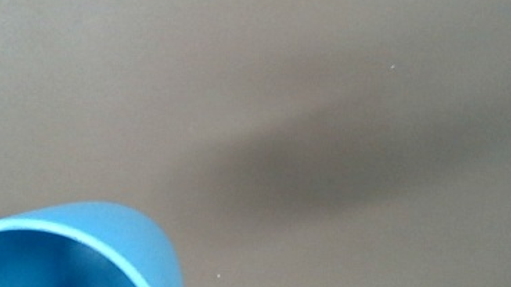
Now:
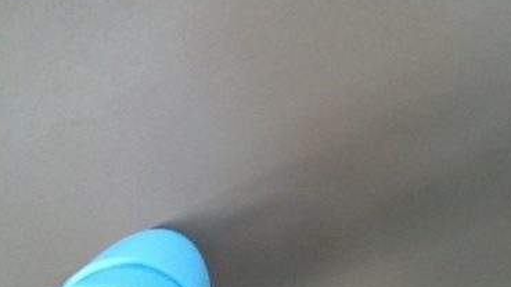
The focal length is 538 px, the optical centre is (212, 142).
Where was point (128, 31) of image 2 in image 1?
out of view
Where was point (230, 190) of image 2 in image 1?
out of view
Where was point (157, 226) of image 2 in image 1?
out of view
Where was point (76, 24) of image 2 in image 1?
out of view
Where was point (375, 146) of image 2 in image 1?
hidden
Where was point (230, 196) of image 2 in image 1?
out of view
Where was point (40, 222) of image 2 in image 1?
out of view
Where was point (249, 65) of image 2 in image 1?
out of view
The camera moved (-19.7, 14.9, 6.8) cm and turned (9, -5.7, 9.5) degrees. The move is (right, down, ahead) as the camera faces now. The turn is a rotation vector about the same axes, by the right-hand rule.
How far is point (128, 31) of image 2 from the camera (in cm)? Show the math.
In image 1: out of view, so can't triangulate
Depth by eye: about 33.8 cm
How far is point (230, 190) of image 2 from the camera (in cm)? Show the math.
In image 1: out of view, so can't triangulate
Depth by eye: about 34.3 cm
